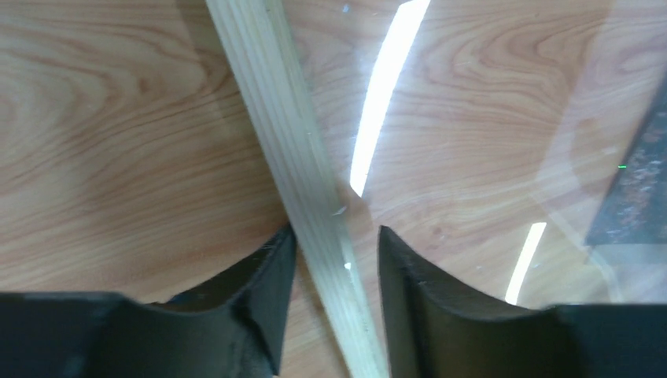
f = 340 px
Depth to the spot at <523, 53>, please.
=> Approx. 17.1 centimetres.
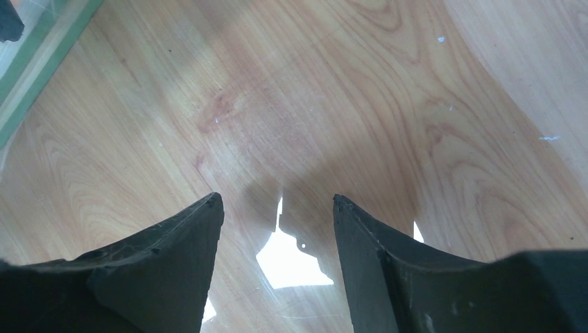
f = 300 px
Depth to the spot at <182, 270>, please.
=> Approx. 9.2 centimetres.
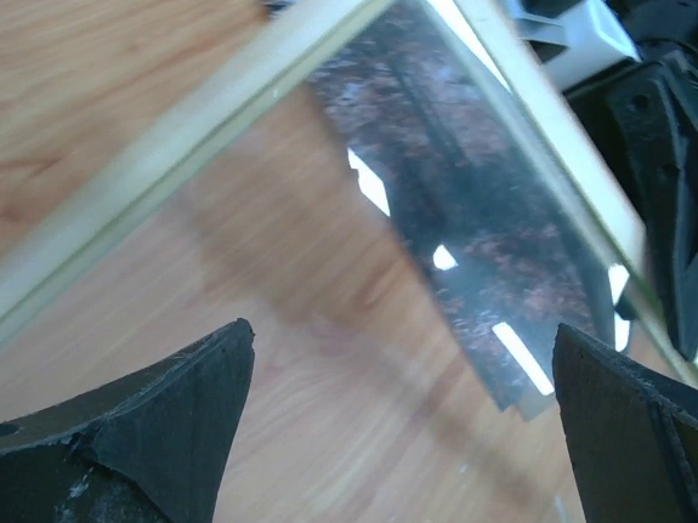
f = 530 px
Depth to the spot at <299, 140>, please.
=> Approx. 42.1 centimetres.
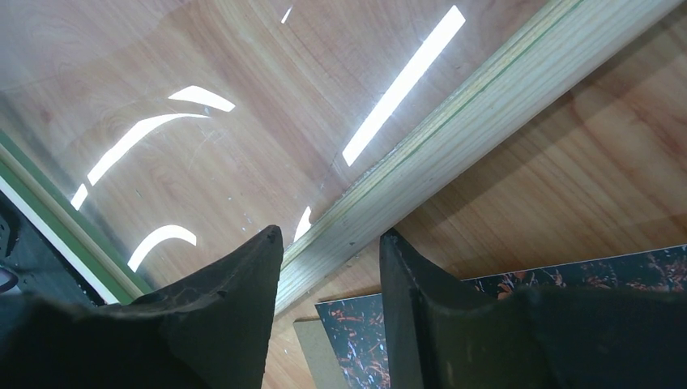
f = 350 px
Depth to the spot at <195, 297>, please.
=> Approx. 7.4 centimetres.
